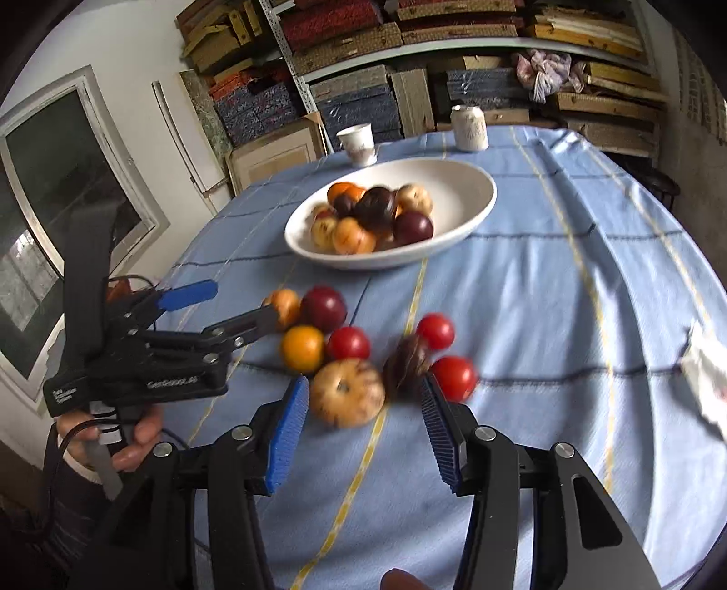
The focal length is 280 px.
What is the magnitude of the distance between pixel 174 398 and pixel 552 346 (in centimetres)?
23.0

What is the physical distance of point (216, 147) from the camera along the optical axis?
131.4 centimetres

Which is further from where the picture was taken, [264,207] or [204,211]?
[204,211]

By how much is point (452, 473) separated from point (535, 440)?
99 mm

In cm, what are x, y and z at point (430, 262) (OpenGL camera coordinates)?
(6.1, 4.5, -25.9)

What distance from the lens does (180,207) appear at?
118.9 centimetres

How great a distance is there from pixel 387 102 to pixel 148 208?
132.7 centimetres

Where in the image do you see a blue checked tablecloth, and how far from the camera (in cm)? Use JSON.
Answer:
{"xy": [568, 272], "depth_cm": 19.9}

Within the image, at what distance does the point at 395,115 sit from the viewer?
3.701ft

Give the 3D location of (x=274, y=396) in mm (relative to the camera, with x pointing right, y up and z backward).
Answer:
(-71, -68, -205)

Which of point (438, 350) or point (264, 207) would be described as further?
point (264, 207)

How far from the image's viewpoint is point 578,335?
15.9 cm

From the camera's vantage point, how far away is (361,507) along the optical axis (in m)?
0.13

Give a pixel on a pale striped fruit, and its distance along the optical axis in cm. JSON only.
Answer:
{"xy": [347, 391], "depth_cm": 15.9}

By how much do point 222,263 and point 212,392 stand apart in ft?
1.16

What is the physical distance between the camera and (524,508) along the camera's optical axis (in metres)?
0.10

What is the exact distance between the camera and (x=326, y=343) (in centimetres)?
20.3

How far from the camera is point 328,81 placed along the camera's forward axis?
103.7 centimetres

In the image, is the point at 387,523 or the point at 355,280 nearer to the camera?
the point at 387,523
